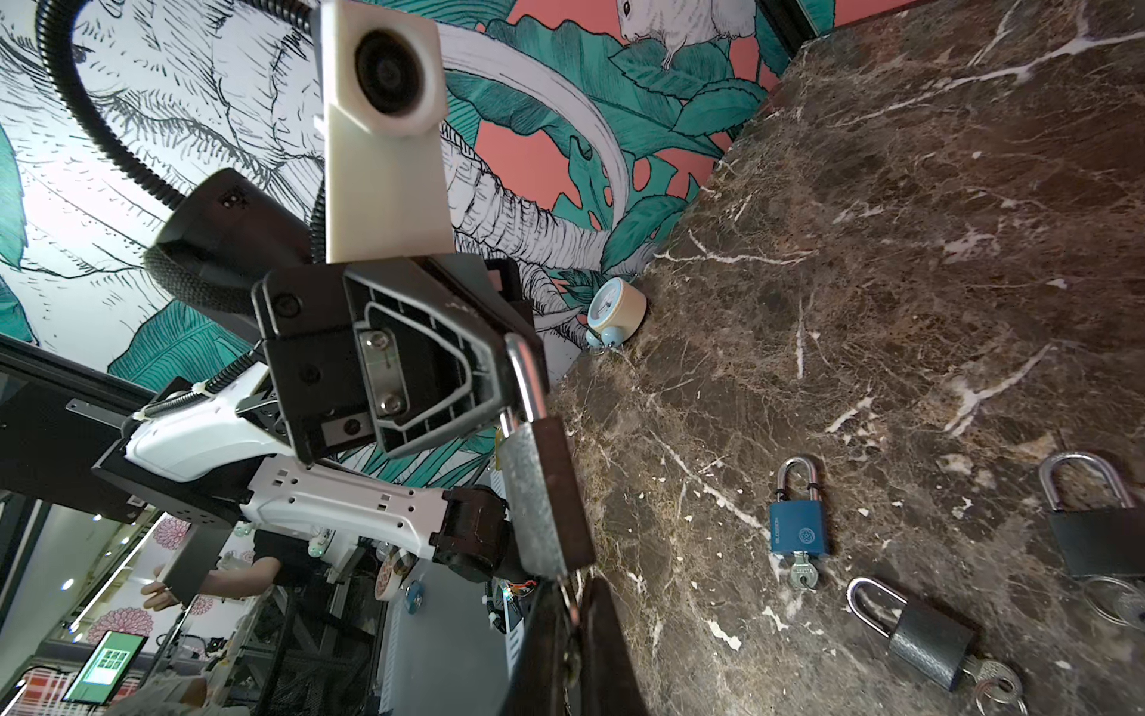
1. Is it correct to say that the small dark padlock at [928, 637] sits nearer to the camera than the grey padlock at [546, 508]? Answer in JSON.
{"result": "no"}
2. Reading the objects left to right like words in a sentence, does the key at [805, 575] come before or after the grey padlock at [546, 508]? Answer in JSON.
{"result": "after"}
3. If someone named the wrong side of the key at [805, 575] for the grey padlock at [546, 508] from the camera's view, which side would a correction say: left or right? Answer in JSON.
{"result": "left"}
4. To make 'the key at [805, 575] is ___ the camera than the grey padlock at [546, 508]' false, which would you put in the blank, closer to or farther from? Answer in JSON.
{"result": "closer to"}
